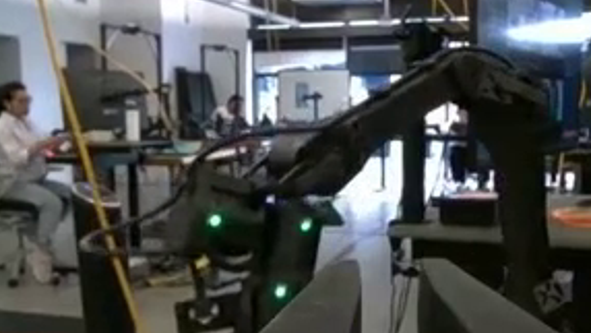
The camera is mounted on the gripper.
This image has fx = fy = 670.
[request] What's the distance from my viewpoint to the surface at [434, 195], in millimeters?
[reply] 1265 mm
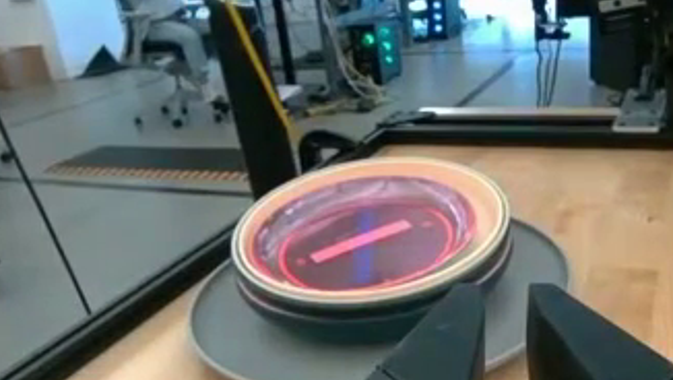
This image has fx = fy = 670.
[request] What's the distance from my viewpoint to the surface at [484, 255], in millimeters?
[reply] 422 mm
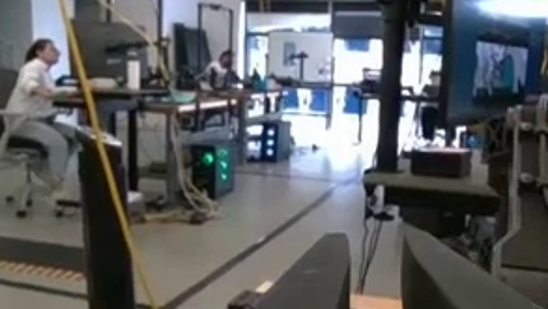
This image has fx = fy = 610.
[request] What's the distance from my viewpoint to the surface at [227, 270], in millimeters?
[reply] 3314 mm
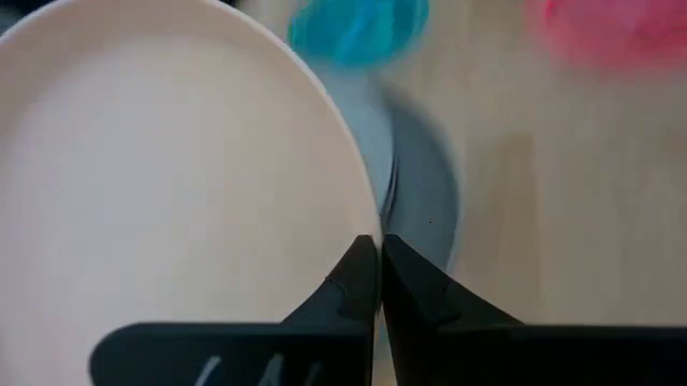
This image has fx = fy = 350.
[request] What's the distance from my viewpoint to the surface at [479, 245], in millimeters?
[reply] 236 mm
